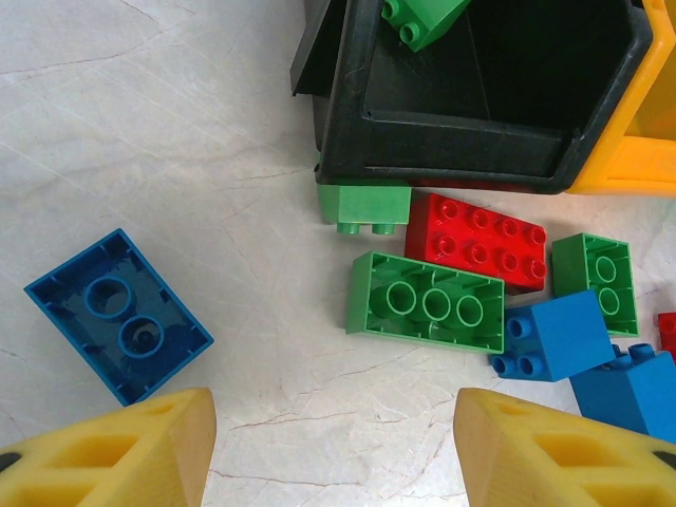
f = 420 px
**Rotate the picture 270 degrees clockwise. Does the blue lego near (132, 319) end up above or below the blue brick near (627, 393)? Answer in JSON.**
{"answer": "below"}

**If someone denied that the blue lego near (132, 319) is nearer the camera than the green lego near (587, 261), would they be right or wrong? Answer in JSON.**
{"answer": "wrong"}

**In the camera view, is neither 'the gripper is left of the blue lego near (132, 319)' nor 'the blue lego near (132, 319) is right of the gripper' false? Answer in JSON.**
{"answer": "no"}

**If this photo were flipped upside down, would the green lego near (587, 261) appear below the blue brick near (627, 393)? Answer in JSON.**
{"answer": "yes"}

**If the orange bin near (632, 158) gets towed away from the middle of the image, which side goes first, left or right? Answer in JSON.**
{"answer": "right"}

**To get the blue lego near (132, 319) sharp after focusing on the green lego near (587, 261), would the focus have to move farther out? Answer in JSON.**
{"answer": "no"}

